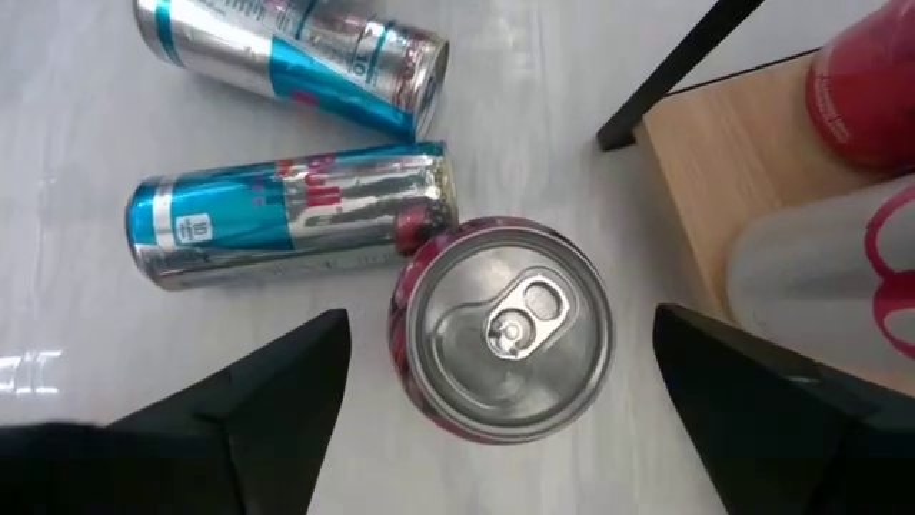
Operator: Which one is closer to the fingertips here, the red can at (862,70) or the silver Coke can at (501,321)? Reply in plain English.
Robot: For the red can at (862,70) versus the silver Coke can at (501,321), the item nearer the tool tip is the silver Coke can.
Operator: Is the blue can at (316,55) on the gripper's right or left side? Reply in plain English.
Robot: In this image, the blue can at (316,55) sits on the gripper's left.
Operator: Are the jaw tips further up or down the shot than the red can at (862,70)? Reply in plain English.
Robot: In the shot, the jaw tips appear further down.
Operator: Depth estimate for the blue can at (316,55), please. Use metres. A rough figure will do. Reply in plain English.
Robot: The camera sees the blue can at (316,55) at a depth of 0.20 metres.
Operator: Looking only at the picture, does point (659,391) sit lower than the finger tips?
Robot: Yes.
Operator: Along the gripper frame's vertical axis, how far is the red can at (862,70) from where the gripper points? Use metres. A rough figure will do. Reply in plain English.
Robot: The gripper's vertical error to the red can at (862,70), expressed in its own frame, is 0.06 metres up.
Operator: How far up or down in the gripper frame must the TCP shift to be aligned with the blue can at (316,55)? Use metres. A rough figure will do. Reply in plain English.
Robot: On the wrist cam picture, the blue can at (316,55) is away from where the fingers aim, vertically, by 0.07 metres up.
